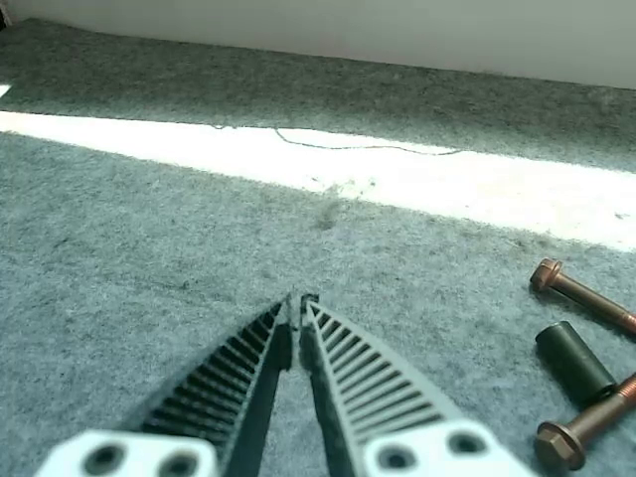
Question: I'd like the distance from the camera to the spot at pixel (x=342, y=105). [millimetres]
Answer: Roughly 386 millimetres

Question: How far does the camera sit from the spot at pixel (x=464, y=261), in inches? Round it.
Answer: Roughly 10 inches

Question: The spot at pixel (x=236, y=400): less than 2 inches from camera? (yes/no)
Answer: No

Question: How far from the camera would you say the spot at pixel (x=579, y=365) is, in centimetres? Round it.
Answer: Roughly 21 centimetres

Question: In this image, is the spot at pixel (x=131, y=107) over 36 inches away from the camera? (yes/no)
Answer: No

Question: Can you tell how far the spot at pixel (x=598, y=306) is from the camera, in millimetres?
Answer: Roughly 235 millimetres

